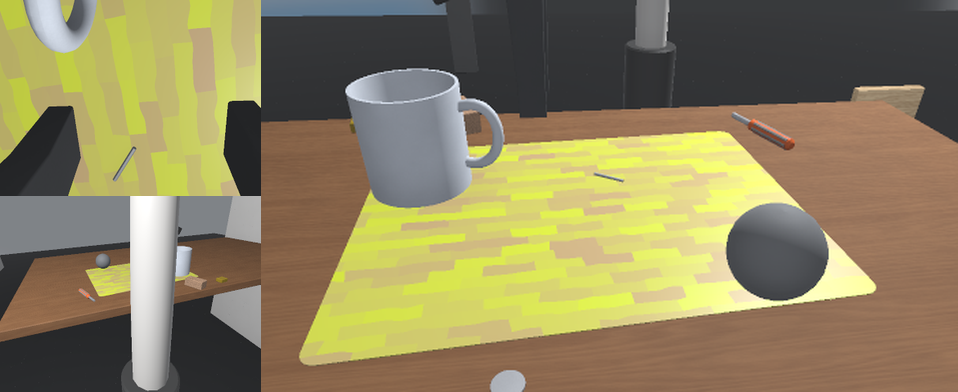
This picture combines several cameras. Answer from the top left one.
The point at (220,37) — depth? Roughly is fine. 0.16 meters
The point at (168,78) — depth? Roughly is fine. 0.17 meters
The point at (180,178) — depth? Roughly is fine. 0.20 meters
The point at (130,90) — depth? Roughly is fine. 0.18 meters
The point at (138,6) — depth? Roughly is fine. 0.16 meters
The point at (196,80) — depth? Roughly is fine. 0.17 meters
